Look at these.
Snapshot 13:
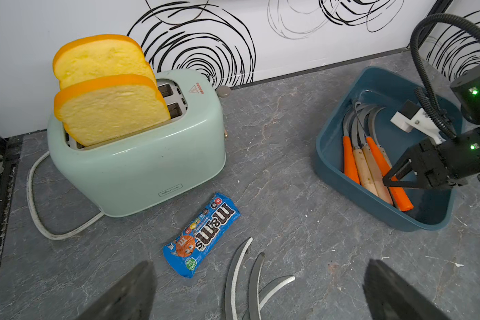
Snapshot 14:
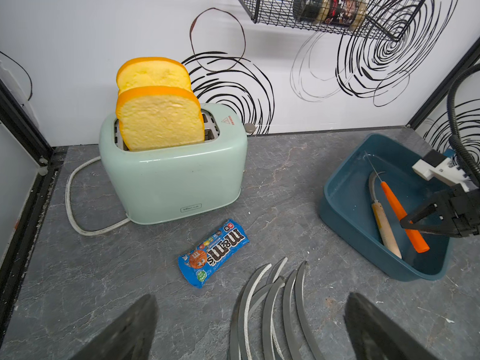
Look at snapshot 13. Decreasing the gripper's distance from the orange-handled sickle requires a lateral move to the right.
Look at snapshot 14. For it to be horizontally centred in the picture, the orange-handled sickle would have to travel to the left.
